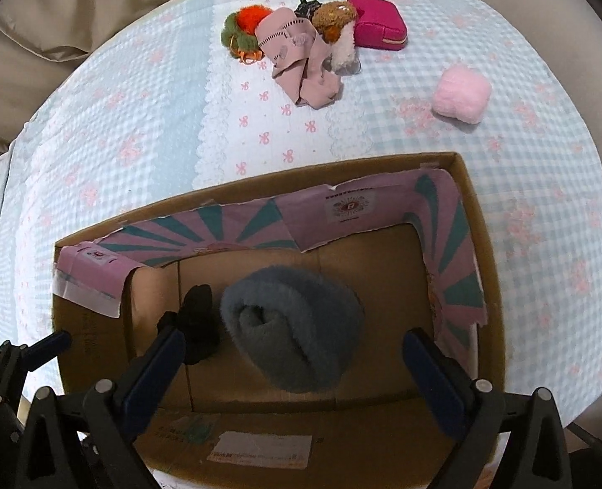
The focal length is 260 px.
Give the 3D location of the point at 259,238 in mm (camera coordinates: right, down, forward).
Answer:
(-28, -4, 173)

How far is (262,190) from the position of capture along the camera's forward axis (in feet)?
0.393

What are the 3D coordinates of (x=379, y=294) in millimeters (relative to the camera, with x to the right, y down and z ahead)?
(58, 36, 180)

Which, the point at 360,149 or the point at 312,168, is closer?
the point at 312,168

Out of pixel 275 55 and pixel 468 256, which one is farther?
pixel 275 55

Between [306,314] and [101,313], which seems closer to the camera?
[306,314]

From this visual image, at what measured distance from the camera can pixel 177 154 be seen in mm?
246

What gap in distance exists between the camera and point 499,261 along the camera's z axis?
0.546 ft

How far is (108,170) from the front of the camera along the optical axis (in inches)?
10.49

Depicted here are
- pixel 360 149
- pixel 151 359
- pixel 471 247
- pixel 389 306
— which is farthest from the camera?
pixel 360 149

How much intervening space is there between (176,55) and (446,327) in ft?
1.572

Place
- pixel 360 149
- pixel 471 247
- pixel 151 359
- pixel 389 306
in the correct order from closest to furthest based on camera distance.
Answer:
1. pixel 151 359
2. pixel 471 247
3. pixel 389 306
4. pixel 360 149

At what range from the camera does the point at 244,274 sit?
0.201m

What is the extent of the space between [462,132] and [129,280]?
0.363 m

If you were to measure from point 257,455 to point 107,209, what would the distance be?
1.022 ft

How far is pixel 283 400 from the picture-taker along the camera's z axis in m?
0.176

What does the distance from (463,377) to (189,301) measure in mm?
184

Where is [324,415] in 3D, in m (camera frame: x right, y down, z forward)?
(0.018, 0.121, 0.154)

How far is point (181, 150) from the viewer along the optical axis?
0.246m

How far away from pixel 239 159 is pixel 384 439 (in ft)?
0.826

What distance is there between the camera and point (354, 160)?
4.28 inches

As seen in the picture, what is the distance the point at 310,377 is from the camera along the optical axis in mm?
131

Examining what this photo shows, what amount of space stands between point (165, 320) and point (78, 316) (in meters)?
0.089
